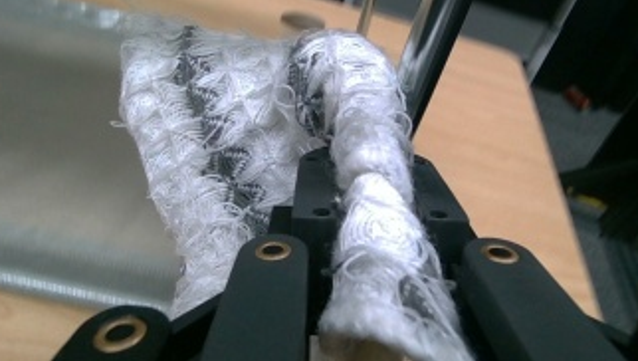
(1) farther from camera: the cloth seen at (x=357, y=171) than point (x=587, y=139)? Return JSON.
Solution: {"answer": false}
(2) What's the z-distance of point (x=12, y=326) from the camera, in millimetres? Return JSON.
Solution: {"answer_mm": 178}
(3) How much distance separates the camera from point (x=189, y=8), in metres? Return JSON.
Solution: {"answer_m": 0.436}
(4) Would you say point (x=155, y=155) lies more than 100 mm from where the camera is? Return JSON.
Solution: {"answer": true}
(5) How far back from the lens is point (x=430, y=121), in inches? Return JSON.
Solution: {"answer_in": 14.1}
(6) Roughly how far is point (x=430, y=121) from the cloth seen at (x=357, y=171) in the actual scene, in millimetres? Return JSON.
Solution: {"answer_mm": 282}
